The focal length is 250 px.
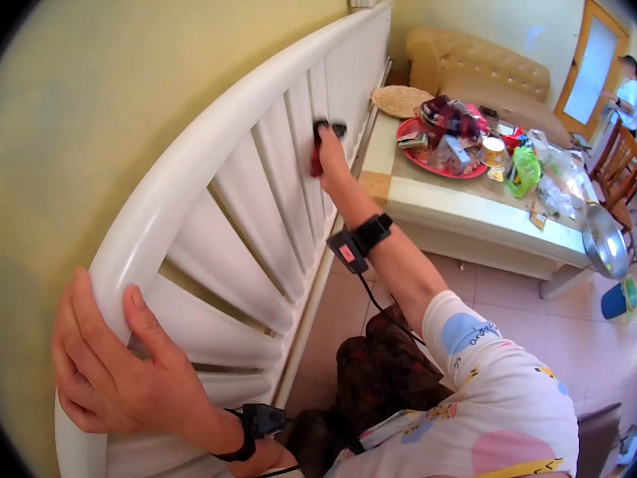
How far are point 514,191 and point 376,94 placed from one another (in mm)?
719

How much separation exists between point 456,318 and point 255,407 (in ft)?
0.807

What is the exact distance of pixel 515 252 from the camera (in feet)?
2.974

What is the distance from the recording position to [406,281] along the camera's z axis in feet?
1.037

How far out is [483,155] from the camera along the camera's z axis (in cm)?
66.9

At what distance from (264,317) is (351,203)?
0.241 m

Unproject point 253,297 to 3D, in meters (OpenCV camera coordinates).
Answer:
(-0.097, 0.085, 0.347)

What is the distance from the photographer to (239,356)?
33.8 cm

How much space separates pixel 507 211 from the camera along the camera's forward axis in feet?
1.947

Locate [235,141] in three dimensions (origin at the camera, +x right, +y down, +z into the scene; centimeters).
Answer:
(-7.4, -8.6, 19.5)

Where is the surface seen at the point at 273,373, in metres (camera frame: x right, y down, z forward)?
(-0.104, 0.302, 0.489)

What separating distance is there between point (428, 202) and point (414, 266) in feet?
1.290

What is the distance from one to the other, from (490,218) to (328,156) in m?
0.533

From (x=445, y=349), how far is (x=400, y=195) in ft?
1.664

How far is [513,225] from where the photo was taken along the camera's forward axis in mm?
566

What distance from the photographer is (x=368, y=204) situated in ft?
1.132

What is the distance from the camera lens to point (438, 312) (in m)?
0.270

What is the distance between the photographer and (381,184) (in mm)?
703
